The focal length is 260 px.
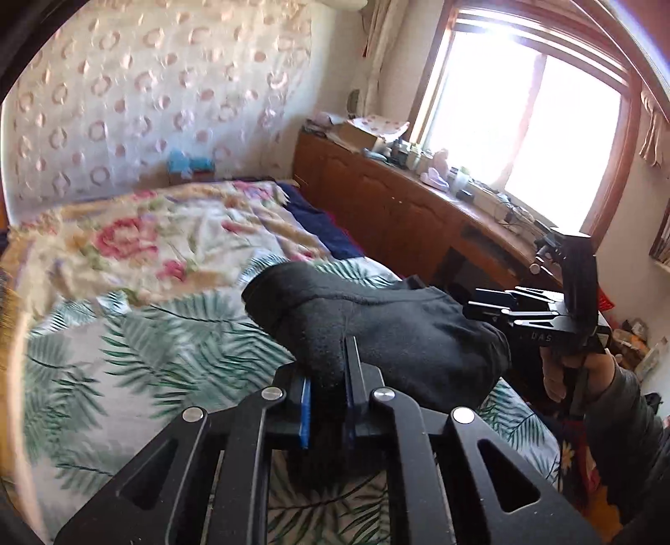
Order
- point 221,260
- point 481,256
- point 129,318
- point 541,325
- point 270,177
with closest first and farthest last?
point 541,325
point 129,318
point 221,260
point 481,256
point 270,177

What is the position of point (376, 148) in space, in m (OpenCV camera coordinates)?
(0.298, -0.827, 1.433)

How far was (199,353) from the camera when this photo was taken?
21.3cm

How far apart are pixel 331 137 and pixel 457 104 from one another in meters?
0.909

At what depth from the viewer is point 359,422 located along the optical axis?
2.66 inches

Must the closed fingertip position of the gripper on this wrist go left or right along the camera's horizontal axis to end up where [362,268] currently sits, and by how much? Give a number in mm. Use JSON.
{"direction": "right", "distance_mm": 52}

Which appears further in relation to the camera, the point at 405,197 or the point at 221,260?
the point at 405,197

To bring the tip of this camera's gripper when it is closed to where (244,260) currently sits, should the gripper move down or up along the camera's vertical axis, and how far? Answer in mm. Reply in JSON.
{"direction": "up", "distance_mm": 98}

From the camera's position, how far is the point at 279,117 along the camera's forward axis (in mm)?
1583

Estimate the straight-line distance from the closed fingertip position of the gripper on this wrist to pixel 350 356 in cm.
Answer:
3.5

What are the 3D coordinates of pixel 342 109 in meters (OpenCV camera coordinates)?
(0.118, -1.442, 1.809)

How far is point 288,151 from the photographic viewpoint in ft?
5.974

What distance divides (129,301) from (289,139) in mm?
1723

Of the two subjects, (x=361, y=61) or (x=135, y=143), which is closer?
(x=135, y=143)

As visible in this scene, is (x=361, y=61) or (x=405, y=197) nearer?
(x=405, y=197)

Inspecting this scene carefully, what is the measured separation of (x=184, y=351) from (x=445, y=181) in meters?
1.498

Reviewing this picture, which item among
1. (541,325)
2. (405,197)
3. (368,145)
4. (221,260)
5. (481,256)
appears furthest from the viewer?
(368,145)

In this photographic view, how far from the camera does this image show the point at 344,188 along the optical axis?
158.5 centimetres

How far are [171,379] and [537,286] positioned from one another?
806 millimetres

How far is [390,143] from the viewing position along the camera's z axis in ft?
4.856

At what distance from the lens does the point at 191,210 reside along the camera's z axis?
874 mm

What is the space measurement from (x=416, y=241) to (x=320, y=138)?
40.19 inches

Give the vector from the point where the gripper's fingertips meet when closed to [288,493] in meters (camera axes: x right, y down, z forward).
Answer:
(-0.029, 0.120, 0.011)

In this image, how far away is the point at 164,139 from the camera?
4.018 feet

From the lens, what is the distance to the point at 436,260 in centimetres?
122.5

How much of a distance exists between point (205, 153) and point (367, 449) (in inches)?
73.68

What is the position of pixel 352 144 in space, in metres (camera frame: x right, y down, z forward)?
(0.156, -0.891, 1.503)
